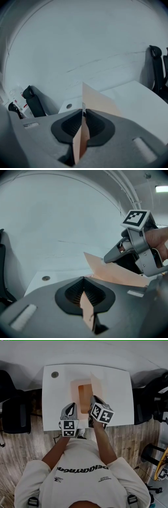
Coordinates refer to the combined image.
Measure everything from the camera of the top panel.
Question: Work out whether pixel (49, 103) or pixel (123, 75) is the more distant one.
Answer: Pixel (49, 103)

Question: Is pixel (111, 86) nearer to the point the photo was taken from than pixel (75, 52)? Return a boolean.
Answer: False

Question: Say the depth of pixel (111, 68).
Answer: Approximately 16.9 inches

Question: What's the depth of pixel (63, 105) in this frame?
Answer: Approximately 20.6 inches

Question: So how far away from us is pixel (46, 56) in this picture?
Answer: Approximately 15.6 inches

